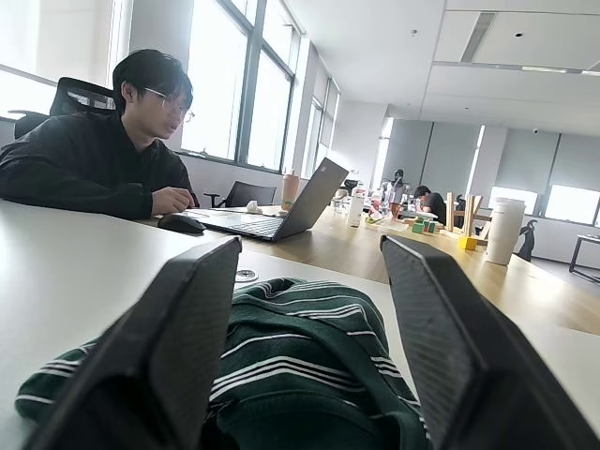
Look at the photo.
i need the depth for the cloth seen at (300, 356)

around 0.150 m

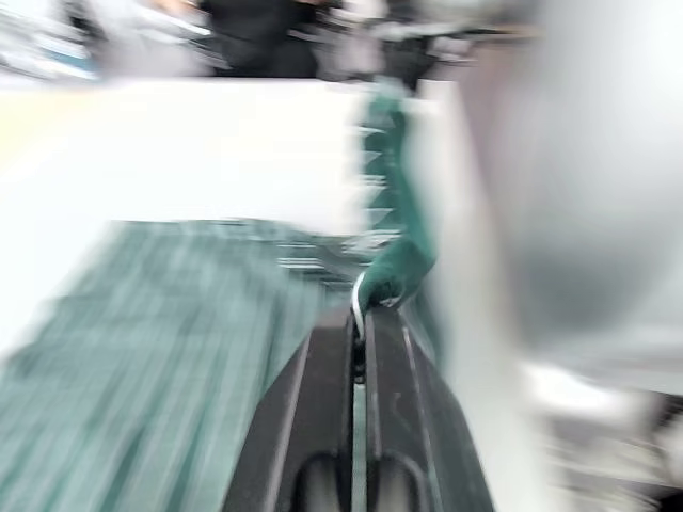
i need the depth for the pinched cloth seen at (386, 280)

around 0.093 m

